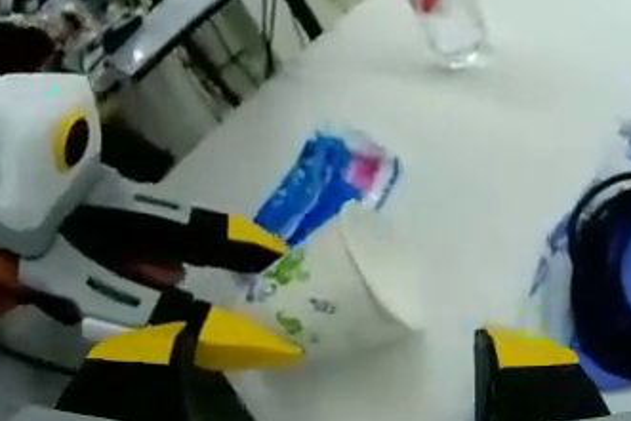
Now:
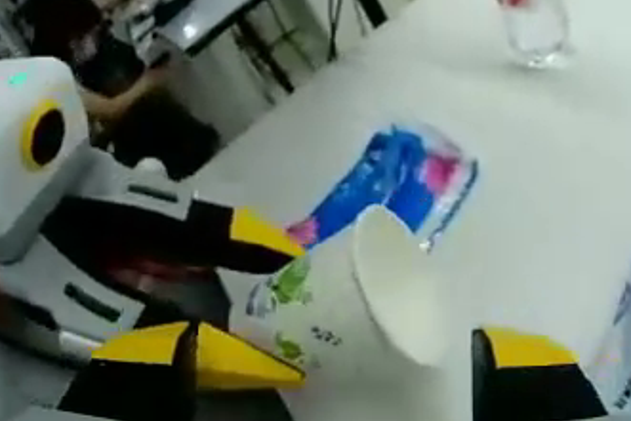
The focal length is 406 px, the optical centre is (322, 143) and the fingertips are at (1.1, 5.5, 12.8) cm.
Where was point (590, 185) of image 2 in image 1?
[505, 172]
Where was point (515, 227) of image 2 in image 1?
[436, 216]
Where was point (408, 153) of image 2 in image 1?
[333, 156]
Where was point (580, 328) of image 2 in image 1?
[498, 300]
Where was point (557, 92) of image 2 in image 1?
[479, 89]
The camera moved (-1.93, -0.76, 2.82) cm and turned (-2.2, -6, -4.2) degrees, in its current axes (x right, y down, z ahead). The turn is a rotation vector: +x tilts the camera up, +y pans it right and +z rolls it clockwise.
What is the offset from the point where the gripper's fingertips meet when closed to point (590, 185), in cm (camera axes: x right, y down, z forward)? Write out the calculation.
In image 1: (505, 172)
Lens distortion: too large to triangulate
Depth: about 21.8 cm
Right of the camera: about 17.1 cm
Down from the camera: about 2.7 cm
Offset = (right, down, depth) - fingertips = (17.1, 2.7, 21.8) - (1.1, 5.5, 12.8) = (16.0, -2.8, 9.0) cm
Between the fingers? no
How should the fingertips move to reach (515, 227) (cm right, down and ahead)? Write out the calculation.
In image 1: (436, 216)
Lens distortion: too large to triangulate
Depth: about 22.8 cm
Right of the camera: about 12.0 cm
Down from the camera: about 5.3 cm
Offset = (right, down, depth) - fingertips = (12.0, 5.3, 22.8) - (1.1, 5.5, 12.8) = (10.9, -0.2, 10.0) cm
Between the fingers? no
